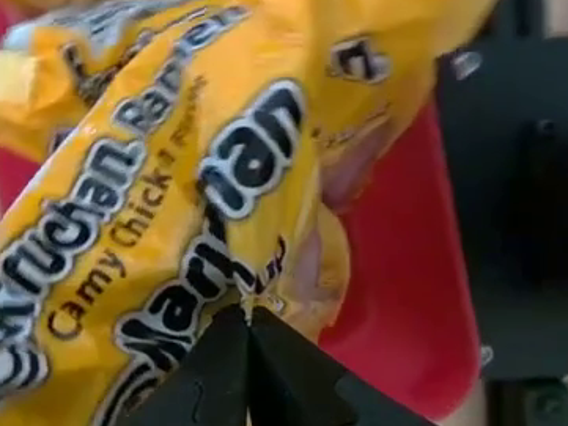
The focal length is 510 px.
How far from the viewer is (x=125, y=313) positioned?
94 mm

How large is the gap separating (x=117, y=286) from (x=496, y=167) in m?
0.161

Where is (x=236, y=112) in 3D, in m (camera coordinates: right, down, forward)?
(-0.009, -0.019, 0.098)

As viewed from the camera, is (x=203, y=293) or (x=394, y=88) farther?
(x=394, y=88)

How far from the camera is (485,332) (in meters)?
0.209

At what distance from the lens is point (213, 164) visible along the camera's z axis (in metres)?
0.097

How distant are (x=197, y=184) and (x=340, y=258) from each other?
0.184 ft

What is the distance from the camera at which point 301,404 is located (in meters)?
0.066

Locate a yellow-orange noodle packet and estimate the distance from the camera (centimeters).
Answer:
(173, 187), 9.7 centimeters

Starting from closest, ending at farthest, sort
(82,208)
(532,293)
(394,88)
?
(82,208) < (394,88) < (532,293)

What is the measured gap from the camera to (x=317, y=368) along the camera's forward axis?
76 mm

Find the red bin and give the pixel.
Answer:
[417,282]

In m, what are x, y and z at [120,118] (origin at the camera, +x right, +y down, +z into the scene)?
(-0.032, -0.019, 0.098)

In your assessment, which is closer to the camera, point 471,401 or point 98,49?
point 98,49

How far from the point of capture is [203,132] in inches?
3.84

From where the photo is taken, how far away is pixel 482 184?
8.12 inches

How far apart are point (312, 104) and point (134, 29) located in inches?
1.71

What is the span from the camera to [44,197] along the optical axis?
0.304 feet
